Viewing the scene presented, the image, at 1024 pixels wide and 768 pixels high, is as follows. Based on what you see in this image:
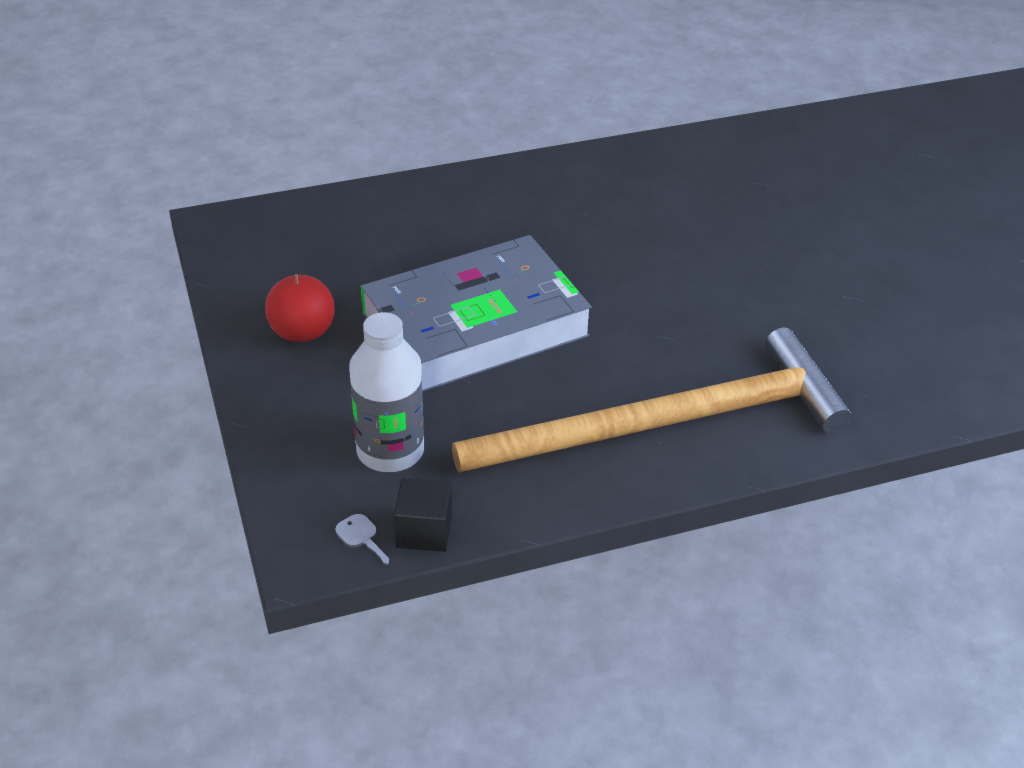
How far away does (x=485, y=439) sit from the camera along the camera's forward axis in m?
1.096

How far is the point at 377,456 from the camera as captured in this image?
1.091 m

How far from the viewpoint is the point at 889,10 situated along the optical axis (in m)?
3.417

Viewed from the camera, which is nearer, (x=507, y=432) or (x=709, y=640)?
(x=507, y=432)

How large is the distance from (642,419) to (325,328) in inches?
11.66

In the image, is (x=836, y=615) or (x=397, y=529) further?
(x=836, y=615)

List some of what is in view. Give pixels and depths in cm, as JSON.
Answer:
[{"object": "bottle", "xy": [387, 396], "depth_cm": 104.3}, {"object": "hammer", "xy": [670, 410], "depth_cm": 113.0}]

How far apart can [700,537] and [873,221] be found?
877 millimetres

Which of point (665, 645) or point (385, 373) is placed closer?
point (385, 373)

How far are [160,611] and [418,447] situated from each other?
3.462ft

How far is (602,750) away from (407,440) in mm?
924

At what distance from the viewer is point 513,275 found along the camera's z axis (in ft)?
4.056

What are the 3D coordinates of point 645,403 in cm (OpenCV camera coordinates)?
(11.2, 1.6, 113.0)

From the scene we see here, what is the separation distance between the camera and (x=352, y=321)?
1238mm

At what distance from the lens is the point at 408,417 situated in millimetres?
1068

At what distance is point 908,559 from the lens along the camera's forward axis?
2.115 meters

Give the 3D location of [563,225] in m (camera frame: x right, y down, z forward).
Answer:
(0.052, -0.159, 1.351)

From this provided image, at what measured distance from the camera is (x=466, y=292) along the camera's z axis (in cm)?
121.7
